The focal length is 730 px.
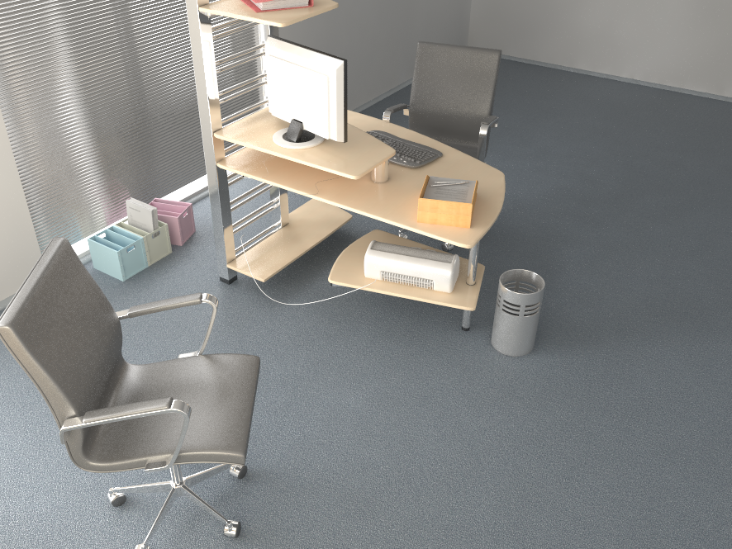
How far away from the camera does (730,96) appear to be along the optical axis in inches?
253

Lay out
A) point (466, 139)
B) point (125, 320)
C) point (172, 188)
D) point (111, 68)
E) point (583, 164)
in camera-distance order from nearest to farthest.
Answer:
point (125, 320) < point (111, 68) < point (466, 139) < point (172, 188) < point (583, 164)

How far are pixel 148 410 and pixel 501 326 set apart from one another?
6.15 ft

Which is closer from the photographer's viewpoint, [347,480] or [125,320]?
[347,480]

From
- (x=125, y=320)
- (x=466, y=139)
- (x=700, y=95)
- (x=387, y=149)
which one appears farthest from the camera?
(x=700, y=95)

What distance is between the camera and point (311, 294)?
3945 millimetres

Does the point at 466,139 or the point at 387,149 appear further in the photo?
the point at 466,139

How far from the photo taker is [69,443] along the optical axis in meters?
2.25

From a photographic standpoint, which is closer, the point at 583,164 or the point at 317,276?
the point at 317,276

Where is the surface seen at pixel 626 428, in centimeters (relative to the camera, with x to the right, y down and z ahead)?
(111, 66, 315)

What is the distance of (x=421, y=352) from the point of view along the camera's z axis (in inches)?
140

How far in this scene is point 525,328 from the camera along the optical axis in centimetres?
344

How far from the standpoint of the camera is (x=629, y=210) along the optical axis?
4.76 m

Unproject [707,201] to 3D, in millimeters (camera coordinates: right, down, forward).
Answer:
(2256, -486, 4884)

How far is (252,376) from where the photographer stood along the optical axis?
8.50ft

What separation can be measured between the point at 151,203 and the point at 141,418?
222 cm

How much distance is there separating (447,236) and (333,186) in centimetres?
66

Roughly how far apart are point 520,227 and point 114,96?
252 cm

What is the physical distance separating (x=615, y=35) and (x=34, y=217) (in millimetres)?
5269

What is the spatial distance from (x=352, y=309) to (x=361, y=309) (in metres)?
0.05

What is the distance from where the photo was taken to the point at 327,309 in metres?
3.83

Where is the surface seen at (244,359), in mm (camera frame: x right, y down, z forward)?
(-444, 310, 2658)

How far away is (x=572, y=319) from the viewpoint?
3.78m
